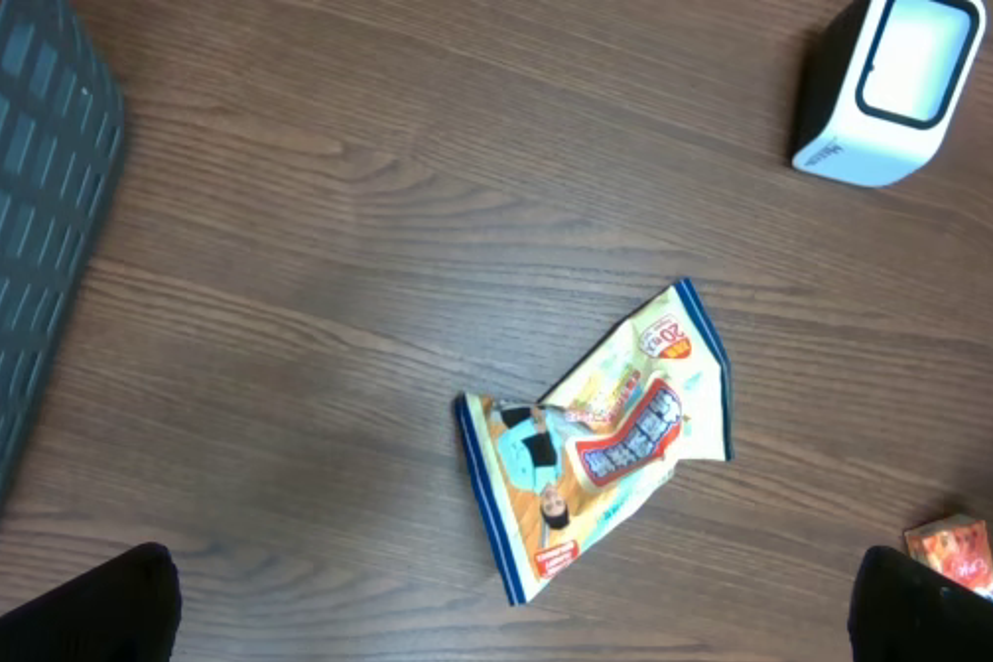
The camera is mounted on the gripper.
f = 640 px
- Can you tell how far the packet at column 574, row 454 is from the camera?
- 41.6cm from the camera.
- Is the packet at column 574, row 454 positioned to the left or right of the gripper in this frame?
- Right, judging by the image.
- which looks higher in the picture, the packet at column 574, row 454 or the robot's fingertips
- The packet at column 574, row 454 is higher in the picture.
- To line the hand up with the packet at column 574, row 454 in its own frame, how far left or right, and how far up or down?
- Go 4.5cm to the right and 16.8cm down.
